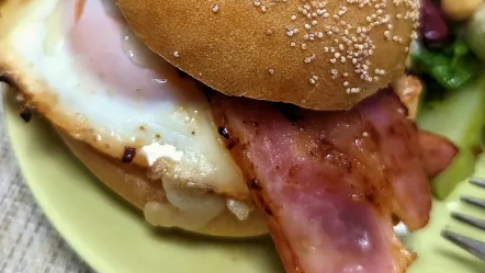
Distance from the fried egg at (115, 94) to the bottom bun at (157, 196)? Round it. 3 centimetres
How far is the fried egg from me, looking through this camera? Round it. 25 centimetres
Estimate depth: the bottom bun at (157, 196). Round it. 24 centimetres
